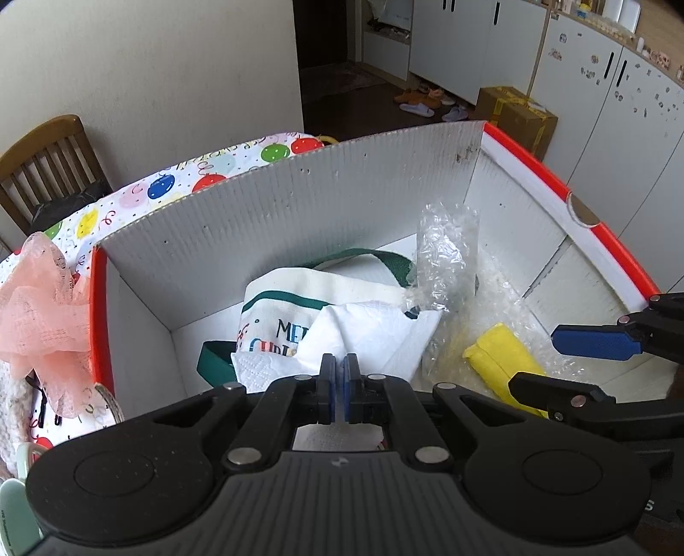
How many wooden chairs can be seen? One chair.
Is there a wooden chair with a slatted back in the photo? Yes, there is.
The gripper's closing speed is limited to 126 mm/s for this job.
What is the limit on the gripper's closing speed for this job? 126 mm/s
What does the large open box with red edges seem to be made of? It seems to be made of cardboard.
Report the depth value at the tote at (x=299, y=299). 0.204m.
